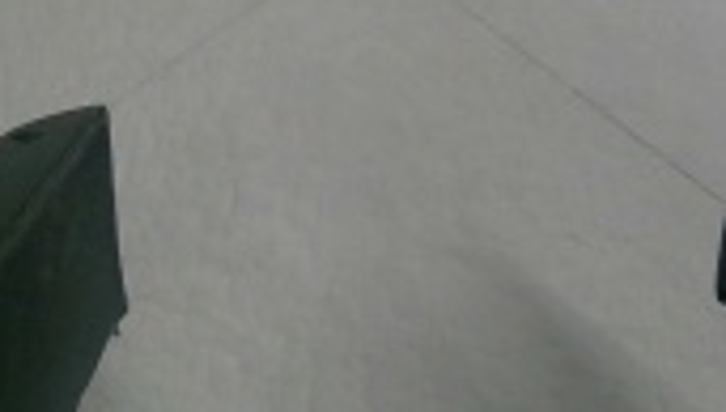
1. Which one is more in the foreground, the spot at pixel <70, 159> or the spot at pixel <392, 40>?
The spot at pixel <70, 159>.
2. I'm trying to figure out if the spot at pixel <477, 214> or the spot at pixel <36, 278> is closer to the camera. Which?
The spot at pixel <36, 278>.
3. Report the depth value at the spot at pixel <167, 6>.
160 mm.
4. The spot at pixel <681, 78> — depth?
155 mm.
